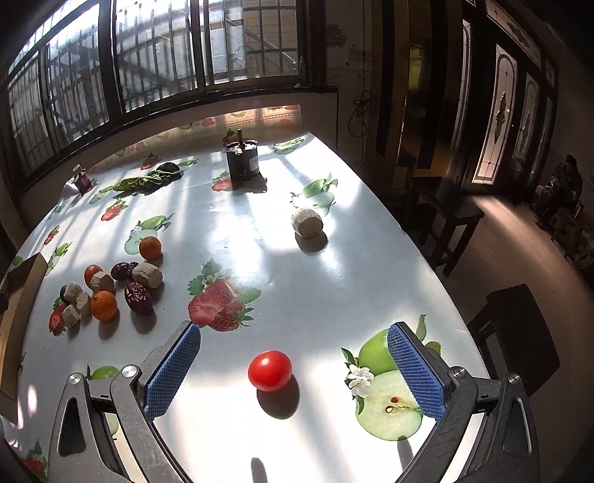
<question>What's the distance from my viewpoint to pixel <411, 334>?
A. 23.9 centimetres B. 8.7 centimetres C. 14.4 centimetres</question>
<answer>B</answer>
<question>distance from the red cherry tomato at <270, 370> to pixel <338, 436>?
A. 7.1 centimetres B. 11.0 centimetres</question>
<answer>A</answer>
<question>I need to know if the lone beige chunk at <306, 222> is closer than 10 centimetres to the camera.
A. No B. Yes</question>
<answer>A</answer>
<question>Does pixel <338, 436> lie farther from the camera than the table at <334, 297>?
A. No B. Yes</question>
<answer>A</answer>
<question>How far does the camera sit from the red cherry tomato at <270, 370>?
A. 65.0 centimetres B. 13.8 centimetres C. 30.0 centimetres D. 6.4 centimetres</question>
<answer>B</answer>
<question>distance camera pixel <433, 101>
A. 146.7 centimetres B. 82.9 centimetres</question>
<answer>B</answer>
